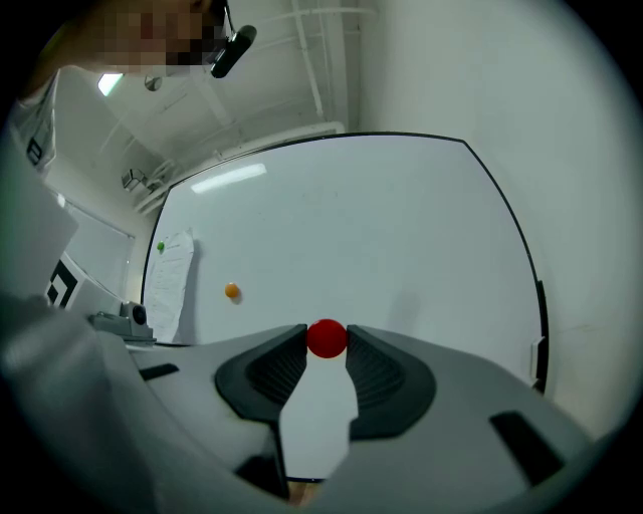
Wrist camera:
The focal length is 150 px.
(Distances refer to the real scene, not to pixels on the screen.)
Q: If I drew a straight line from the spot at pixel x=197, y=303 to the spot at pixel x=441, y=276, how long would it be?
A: 512 millimetres.
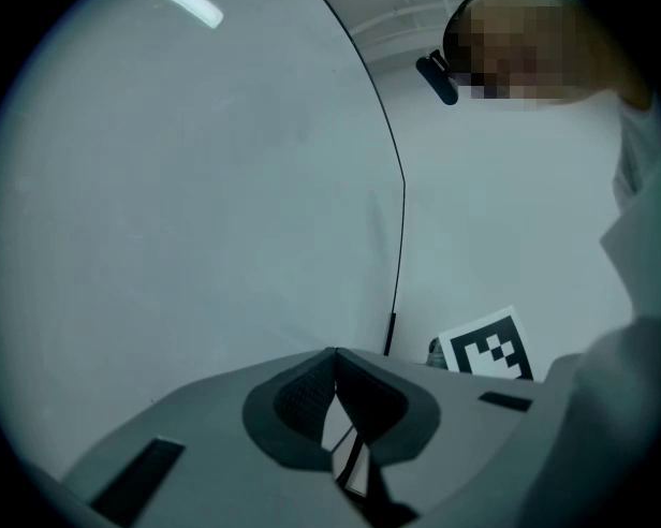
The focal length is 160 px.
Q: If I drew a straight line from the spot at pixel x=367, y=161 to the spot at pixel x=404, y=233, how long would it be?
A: 464 millimetres.
